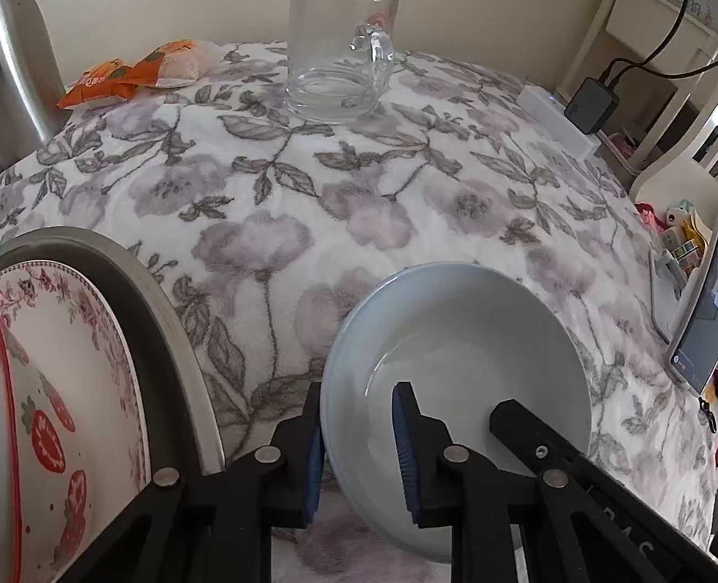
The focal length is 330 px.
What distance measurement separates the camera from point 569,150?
1.028 feet

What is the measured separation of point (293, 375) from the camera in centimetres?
15.2

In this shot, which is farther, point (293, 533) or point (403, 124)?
point (403, 124)

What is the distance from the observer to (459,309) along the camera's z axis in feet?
0.46

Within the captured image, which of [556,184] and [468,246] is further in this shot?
[556,184]

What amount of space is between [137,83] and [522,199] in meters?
0.38

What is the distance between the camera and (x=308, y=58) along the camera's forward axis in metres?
0.20

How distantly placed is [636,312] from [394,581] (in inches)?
10.63

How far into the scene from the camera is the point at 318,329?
165mm

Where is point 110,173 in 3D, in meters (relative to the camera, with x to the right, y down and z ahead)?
(-0.196, -0.097, 0.196)

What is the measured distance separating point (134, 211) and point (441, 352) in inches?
8.25

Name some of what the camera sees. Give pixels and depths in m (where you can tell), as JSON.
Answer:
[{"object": "floral plate", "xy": [83, 347], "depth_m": 0.111}, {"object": "pale blue bowl", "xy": [467, 347], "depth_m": 0.143}, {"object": "stand", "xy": [665, 297]}, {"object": "glass mug", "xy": [337, 71]}, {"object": "white power strip", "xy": [559, 120], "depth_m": 0.307}, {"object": "strawberry bowl", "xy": [45, 439]}]

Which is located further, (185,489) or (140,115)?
(140,115)

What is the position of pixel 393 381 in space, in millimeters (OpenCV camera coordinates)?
(15, 38, 135)

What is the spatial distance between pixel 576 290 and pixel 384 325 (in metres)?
0.17

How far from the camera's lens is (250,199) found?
0.20 meters

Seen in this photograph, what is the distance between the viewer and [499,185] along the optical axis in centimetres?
24.3

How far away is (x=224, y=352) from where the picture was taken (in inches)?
5.95
